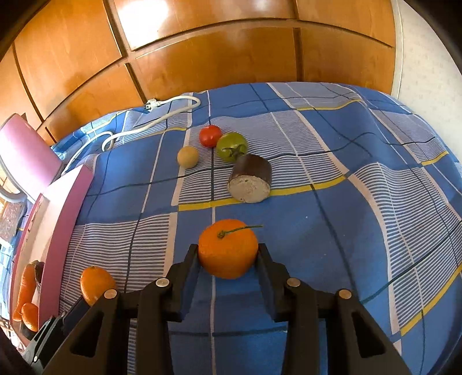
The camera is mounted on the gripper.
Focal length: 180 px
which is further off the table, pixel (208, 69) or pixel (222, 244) Pixel (208, 69)
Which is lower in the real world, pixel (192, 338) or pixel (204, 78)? Pixel (192, 338)
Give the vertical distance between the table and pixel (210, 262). 2.3 cm
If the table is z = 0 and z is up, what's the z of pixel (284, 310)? 3.9 cm
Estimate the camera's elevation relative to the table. 12.1 cm
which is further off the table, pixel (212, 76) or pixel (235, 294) Pixel (212, 76)
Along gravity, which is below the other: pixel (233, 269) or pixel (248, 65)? Pixel (233, 269)
